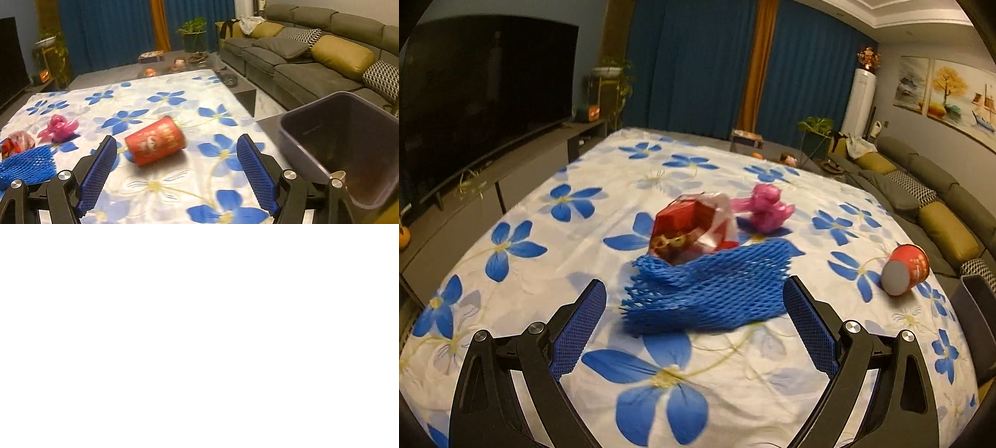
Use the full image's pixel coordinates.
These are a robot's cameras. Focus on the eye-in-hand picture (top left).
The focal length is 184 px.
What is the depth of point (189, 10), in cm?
308.3
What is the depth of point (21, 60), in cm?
147.9
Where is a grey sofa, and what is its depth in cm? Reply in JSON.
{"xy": [310, 58], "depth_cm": 141.0}
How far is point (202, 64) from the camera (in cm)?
96.0
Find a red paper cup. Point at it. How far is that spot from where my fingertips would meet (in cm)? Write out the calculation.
Where the fingertips would meet: pixel (177, 142), depth ≈ 12.9 cm
Red paper cup: pixel (156, 144), depth ≈ 26.6 cm
Ahead = object depth − fingertip depth = 26.6 − 12.9 = 13.7 cm
Right of the fingertips ≈ -3.0 cm
Down from the fingertips ≈ 4.2 cm
Total distance = √(ahead² + right² + down²) = √(13.7² + (-3.0)² + 4.2²) = 14.6 cm
